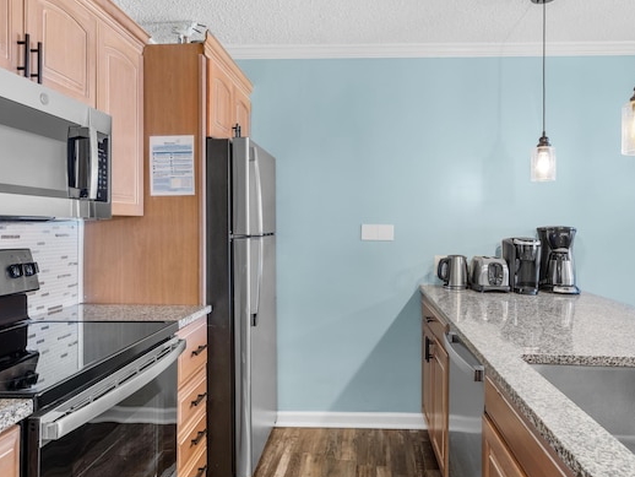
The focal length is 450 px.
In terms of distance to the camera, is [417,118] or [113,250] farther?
[417,118]

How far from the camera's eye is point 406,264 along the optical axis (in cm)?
285

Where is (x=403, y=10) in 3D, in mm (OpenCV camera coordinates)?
(459, -1205, 2335)

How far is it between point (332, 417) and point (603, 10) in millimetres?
2816

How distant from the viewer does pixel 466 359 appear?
153 centimetres

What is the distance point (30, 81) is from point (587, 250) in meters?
2.97

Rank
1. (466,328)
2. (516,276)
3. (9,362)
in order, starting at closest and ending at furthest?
(9,362) < (466,328) < (516,276)

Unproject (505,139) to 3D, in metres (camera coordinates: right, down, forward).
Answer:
(1.21, -0.64, 2.80)

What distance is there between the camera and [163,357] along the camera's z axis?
160 cm

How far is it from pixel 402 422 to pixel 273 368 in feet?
2.95

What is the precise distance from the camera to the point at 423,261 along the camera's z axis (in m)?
2.85

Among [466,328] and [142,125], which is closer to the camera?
[466,328]

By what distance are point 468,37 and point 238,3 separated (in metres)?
1.37

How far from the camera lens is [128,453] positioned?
140 cm

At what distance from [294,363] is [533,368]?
6.12ft

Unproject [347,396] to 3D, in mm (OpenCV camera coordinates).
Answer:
(198, 1022, 2891)

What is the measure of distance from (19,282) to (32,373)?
0.62 metres

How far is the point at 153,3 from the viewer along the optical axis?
2.30m

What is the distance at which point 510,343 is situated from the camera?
1.42 m

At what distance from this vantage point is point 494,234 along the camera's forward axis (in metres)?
2.82

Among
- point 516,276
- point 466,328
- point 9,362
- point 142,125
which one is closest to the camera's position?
point 9,362

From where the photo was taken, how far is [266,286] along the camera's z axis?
2458mm
